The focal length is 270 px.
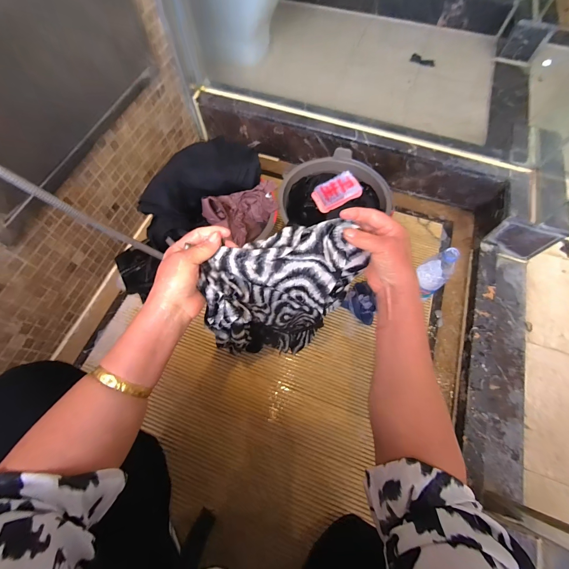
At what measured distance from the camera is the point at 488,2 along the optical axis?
1.14 metres

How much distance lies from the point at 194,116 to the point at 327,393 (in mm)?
954

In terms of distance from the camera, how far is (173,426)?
0.61 m

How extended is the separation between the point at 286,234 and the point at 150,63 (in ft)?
2.23

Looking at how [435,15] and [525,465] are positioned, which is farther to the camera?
[435,15]

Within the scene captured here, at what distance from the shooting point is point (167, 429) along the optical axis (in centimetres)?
60.7

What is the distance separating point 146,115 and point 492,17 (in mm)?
1498

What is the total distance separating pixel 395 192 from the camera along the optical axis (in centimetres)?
89.0

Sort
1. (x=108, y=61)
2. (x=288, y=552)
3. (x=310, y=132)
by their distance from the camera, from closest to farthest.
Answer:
1. (x=288, y=552)
2. (x=108, y=61)
3. (x=310, y=132)

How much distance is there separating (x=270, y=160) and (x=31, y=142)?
653mm

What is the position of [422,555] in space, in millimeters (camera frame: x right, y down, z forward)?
(116, 228, 229)

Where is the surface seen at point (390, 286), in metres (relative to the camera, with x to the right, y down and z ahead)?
(0.132, 0.003, 0.341)

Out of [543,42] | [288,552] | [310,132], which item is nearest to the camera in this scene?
[288,552]

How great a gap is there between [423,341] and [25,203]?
2.381ft

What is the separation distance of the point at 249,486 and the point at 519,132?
1212 millimetres

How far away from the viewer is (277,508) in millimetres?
565

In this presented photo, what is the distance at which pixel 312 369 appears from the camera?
0.67m

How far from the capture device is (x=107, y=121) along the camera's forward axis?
0.64 m

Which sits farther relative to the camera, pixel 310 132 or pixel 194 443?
pixel 310 132

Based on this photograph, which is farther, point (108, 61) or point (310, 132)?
point (310, 132)

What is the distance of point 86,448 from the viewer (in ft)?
0.84

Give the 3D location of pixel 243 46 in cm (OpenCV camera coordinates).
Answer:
(-15.7, -91.0, 104.2)

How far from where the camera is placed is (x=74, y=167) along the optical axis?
0.59 meters
